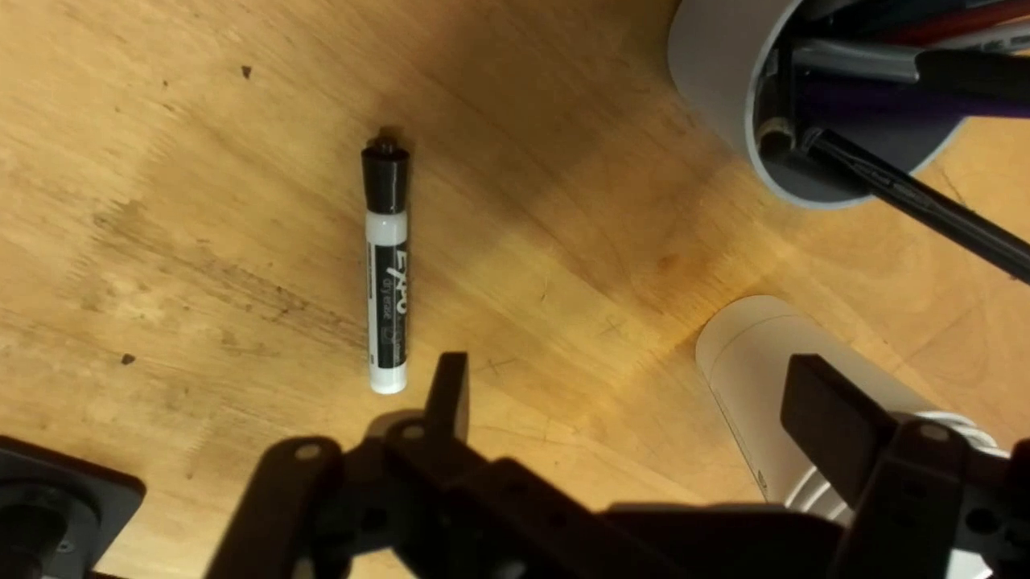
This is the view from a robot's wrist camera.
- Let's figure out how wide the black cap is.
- It measures about 1.6cm.
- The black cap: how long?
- I'd put the black cap at 2.9cm.
